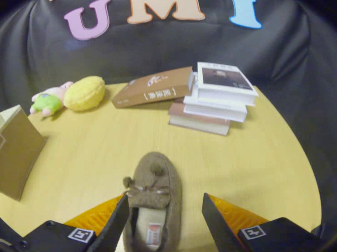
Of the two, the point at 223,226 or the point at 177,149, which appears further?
the point at 177,149

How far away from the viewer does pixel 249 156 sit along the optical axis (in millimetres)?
306

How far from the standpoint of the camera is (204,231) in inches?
7.35

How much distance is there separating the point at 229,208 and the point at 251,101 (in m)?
0.330

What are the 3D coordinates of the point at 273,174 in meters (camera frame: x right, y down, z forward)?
(0.243, 0.120, 0.261)

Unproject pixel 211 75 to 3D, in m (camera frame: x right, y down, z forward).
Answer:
(0.132, -0.181, 0.421)

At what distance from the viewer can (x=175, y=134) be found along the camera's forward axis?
375 millimetres

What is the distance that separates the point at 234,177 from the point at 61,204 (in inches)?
15.54

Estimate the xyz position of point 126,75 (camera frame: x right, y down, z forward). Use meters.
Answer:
(-0.222, -0.313, 0.736)

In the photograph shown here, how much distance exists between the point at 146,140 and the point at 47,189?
31.5 cm

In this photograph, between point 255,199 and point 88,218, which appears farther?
point 255,199

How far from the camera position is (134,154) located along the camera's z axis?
1.101 ft

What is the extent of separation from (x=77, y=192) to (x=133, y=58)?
69.3 centimetres

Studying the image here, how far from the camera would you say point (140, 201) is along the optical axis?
0.604 ft

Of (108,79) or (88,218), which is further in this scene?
(108,79)

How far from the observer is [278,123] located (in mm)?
382

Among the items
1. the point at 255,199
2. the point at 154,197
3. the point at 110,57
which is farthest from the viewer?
the point at 110,57

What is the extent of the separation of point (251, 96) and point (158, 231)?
38.5 centimetres

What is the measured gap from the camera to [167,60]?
66.6 cm

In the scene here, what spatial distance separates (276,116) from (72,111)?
74.9cm

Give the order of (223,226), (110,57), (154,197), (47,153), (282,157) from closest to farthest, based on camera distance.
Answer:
(223,226)
(154,197)
(282,157)
(47,153)
(110,57)

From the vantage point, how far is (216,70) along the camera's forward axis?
1.501 ft

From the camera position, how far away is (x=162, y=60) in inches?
26.36
